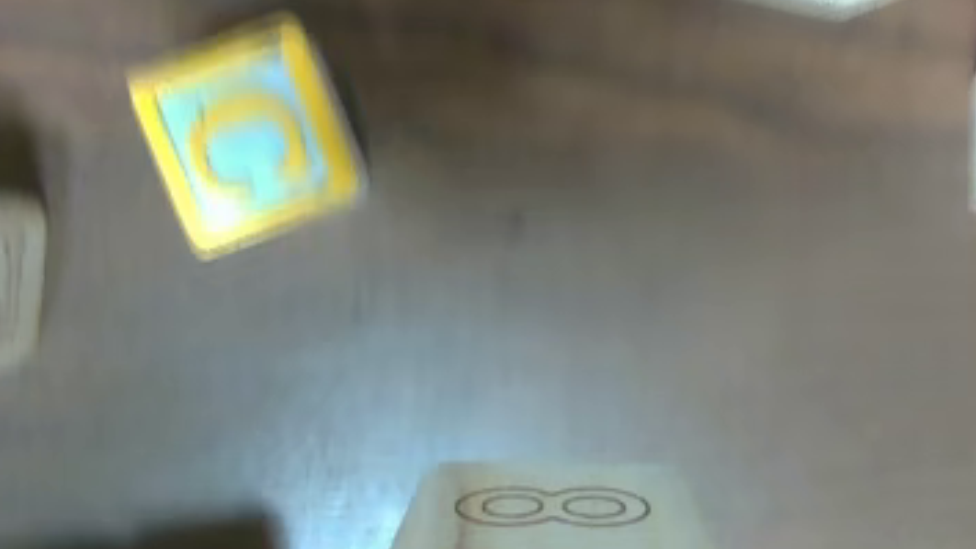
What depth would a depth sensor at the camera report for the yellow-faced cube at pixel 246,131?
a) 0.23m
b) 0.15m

b) 0.15m

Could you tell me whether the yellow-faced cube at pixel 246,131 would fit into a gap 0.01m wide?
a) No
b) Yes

a) No

